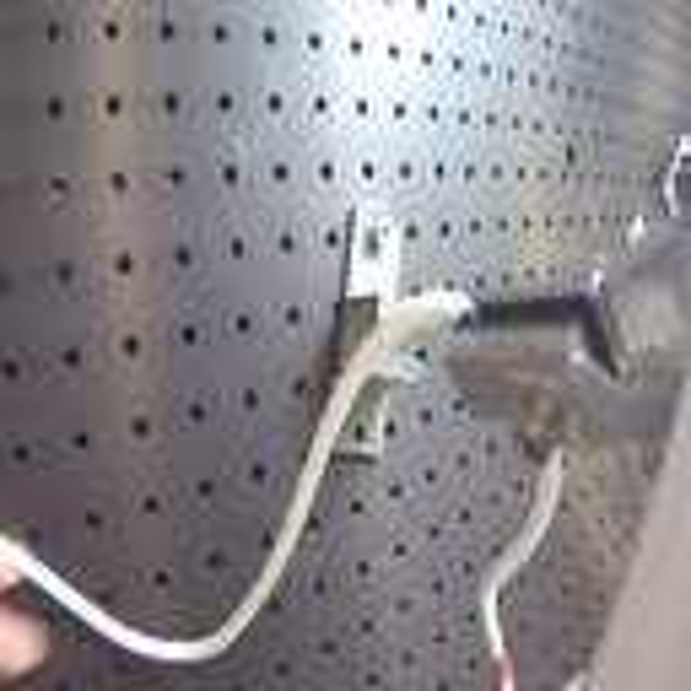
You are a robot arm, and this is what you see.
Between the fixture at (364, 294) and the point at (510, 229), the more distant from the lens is the point at (510, 229).
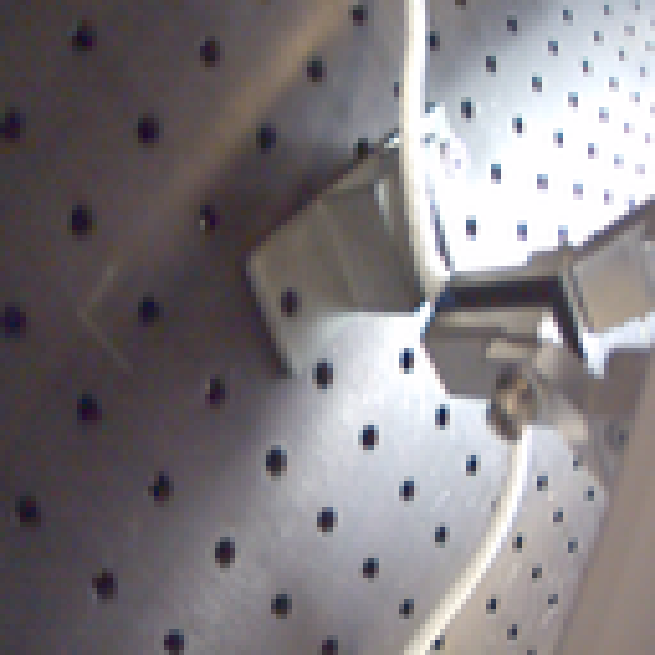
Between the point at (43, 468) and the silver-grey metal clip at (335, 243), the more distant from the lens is the silver-grey metal clip at (335, 243).
